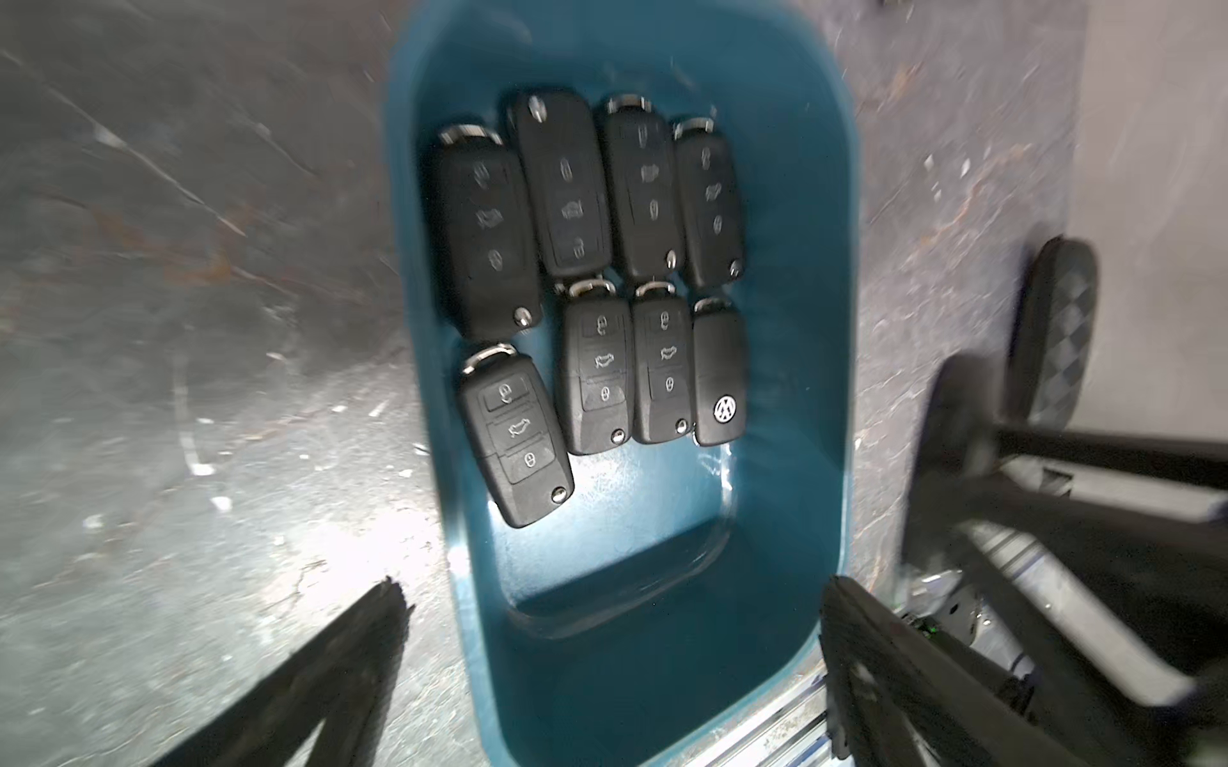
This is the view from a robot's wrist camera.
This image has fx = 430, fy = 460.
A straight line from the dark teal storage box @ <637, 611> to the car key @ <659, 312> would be 14 centimeters long.
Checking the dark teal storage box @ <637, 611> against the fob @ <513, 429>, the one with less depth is the fob.
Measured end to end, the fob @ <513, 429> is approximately 7 centimeters.
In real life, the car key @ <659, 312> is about 7 centimeters long.
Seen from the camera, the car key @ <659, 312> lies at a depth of 19 centimeters.
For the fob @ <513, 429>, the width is 3 centimeters.
